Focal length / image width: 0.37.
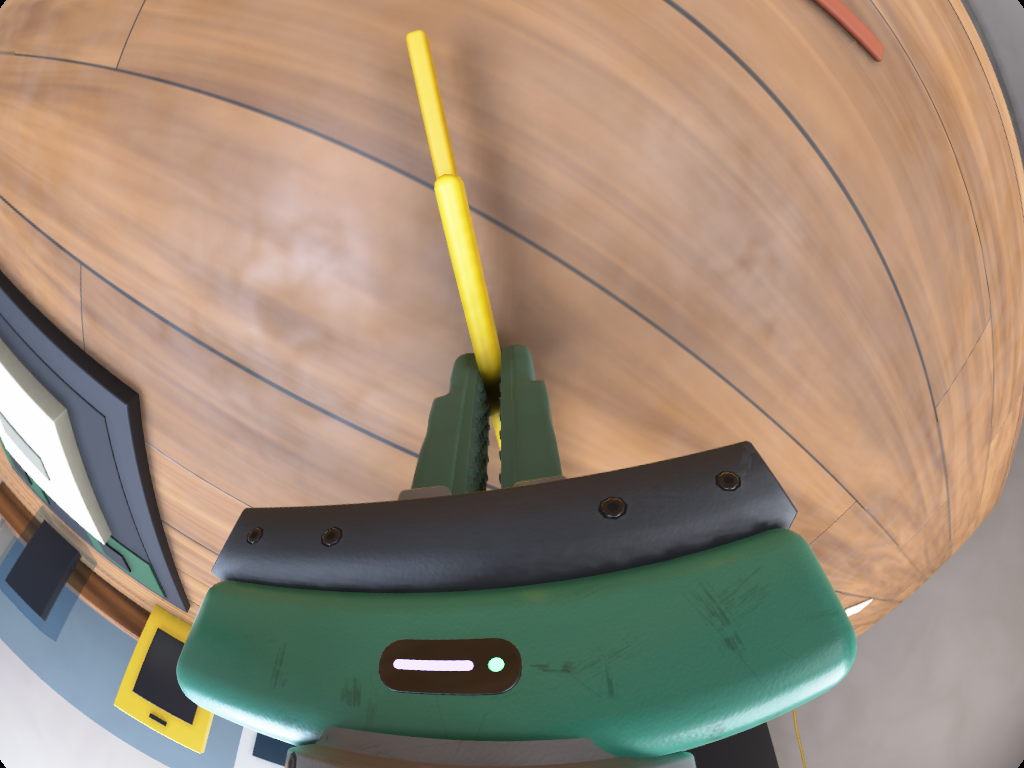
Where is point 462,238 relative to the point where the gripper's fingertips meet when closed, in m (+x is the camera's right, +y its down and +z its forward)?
(-0.008, -0.038, -0.044)

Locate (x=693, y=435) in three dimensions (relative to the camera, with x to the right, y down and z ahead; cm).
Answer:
(9.9, 2.8, 19.2)

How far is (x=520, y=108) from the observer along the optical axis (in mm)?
113

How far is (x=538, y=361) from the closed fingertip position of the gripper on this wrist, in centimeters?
2.3

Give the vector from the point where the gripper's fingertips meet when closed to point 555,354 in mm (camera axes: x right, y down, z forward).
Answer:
(25, -8, 12)

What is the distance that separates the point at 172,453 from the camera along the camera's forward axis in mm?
196

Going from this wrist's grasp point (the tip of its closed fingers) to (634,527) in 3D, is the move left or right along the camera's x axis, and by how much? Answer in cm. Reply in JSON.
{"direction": "right", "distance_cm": 2.5}

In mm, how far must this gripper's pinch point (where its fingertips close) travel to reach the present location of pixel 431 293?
41

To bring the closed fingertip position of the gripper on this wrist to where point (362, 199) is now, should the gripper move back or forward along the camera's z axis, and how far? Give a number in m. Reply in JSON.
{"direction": "back", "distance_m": 0.025}

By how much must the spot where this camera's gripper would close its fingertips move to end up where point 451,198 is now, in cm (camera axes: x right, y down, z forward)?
(-1.1, -4.9, -5.0)

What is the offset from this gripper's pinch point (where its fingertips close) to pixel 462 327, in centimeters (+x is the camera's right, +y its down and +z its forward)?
(-1.4, -1.8, 0.5)

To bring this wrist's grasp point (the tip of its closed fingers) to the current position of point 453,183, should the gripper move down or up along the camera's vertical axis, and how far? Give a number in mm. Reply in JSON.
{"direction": "up", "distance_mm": 53}

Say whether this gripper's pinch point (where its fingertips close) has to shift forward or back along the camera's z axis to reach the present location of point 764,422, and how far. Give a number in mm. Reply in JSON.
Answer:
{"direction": "forward", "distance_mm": 37}

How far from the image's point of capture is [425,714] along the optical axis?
0.033 meters

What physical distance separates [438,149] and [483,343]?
64 mm

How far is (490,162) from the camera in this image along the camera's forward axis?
0.123 m

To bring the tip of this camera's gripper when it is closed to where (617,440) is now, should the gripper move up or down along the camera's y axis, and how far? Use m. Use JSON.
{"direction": "down", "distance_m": 0.034}

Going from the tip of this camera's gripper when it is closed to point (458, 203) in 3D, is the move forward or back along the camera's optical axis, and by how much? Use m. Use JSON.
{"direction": "back", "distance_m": 0.049}
